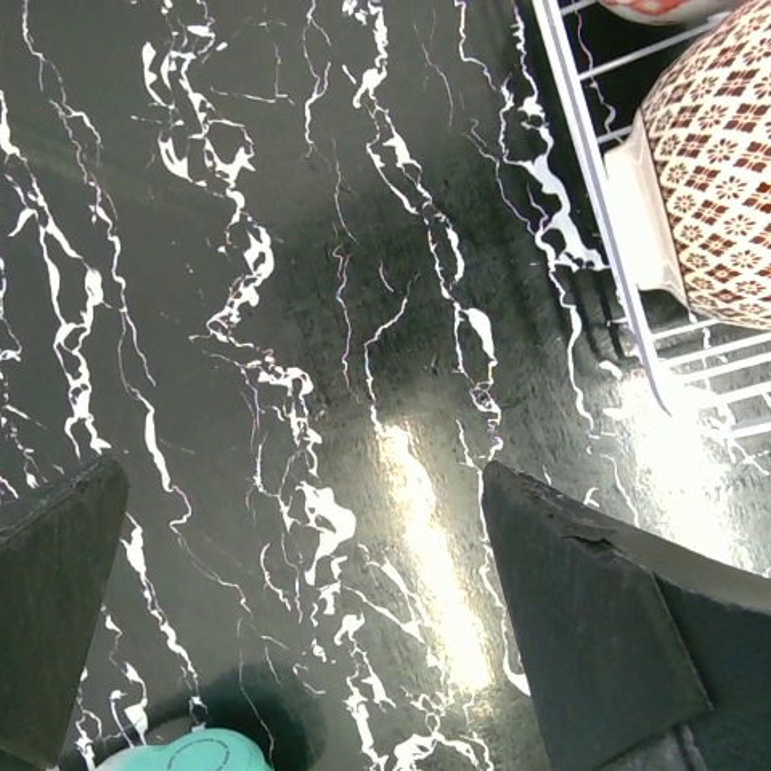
Suppose the photo fades out column by column, beginning on the right. Is the dish rack located at 744,381 gone before the middle of the picture? Yes
If the camera turned toward the dish rack located at 744,381 and badly overshot, from which edge of the view would the dish rack located at 744,381 leave, right or left? Left
To slide the beige patterned bowl located at 715,175 away from the centre of the photo, which side of it should you push on, right or left? Left
